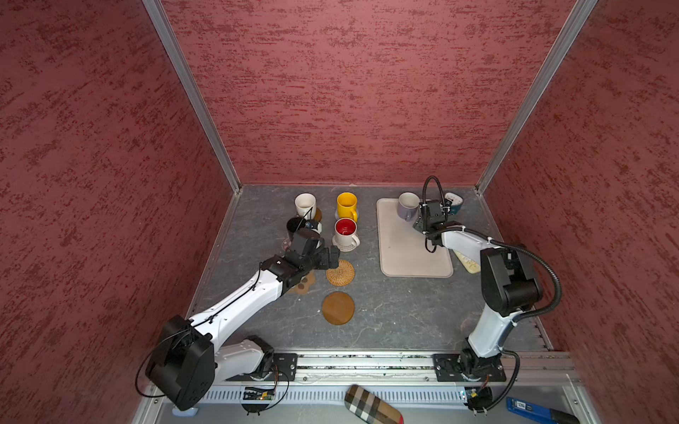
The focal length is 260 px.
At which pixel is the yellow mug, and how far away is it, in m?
(346, 201), 1.082 m
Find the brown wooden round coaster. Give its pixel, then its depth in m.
(338, 307), 0.874 m
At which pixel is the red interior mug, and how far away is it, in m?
(345, 228), 1.037 m
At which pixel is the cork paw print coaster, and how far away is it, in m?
(307, 281), 0.929 m
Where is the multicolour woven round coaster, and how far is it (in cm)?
(350, 248), 101.9 cm
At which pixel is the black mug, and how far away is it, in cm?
(293, 224), 95.1 cm
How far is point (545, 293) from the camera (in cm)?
87.3
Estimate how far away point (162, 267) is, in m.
0.782
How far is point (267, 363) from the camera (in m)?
0.672
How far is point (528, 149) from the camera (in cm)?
95.7
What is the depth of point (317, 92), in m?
0.907
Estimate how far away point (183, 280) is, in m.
0.880
